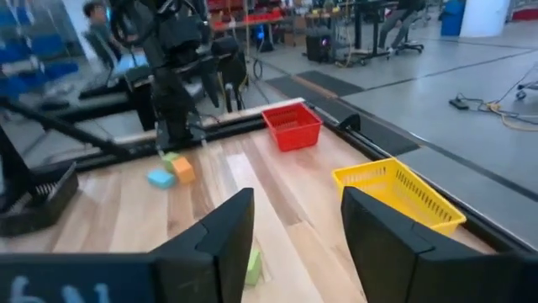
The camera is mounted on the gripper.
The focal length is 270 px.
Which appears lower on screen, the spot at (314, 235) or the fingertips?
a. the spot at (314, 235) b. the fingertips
a
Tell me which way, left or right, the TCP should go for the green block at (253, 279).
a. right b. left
b
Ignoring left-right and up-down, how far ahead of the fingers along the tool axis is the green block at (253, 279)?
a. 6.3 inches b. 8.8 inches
a
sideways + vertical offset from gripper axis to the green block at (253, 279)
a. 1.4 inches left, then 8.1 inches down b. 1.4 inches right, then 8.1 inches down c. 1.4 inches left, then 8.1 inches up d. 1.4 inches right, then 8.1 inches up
a
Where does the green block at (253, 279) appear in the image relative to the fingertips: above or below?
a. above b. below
b
